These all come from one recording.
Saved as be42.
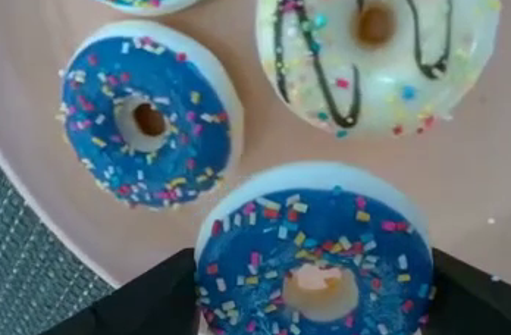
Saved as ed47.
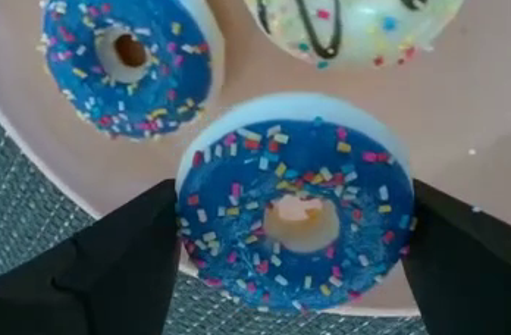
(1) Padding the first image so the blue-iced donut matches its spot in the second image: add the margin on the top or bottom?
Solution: Bottom.
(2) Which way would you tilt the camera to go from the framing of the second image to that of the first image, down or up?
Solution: Up.
